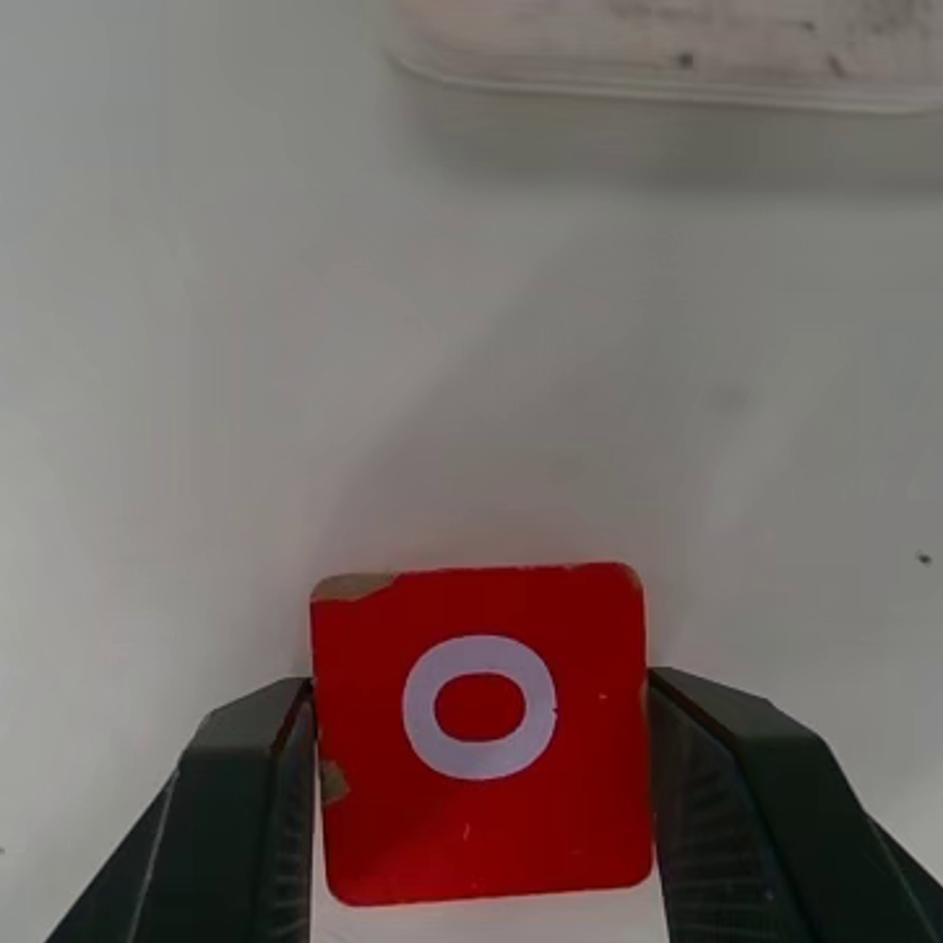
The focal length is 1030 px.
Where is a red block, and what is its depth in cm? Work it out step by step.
Position in the image: (480, 691)
Opposite edges: (320, 743), (646, 724)
Apparent size = √((646 − 320)² + (743 − 724)²) = 327 px
True size ≈ 3.0 cm
Depth = focal length × true size / apparent size = 1030 × 3.0 / 327 = 9.4 cm
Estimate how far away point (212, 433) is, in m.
0.10
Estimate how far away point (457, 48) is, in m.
0.10
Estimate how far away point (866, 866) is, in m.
0.07
